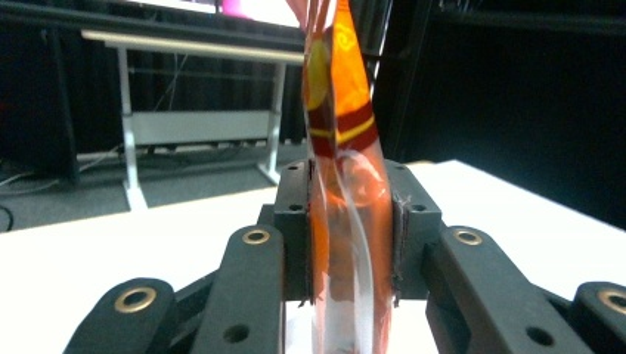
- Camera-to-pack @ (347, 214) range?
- 73 mm
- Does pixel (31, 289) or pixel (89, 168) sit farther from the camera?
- Pixel (89, 168)
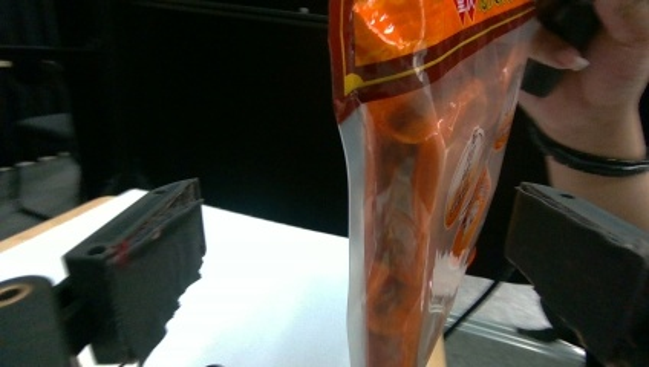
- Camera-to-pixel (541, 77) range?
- 219 mm
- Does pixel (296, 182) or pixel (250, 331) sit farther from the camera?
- Pixel (296, 182)
